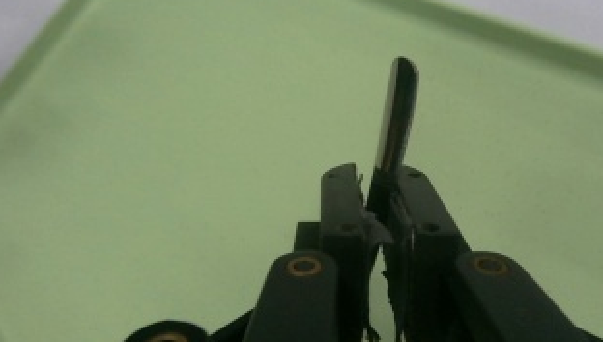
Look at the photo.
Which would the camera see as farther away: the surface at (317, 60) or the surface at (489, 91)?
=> surface at (317, 60)
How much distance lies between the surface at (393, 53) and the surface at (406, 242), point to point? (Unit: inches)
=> 5.4
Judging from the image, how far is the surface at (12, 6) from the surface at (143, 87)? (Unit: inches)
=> 8.0
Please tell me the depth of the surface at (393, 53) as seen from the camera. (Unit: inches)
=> 7.6
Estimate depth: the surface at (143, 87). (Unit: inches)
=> 10.3
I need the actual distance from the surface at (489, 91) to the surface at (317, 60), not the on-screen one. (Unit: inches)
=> 3.3
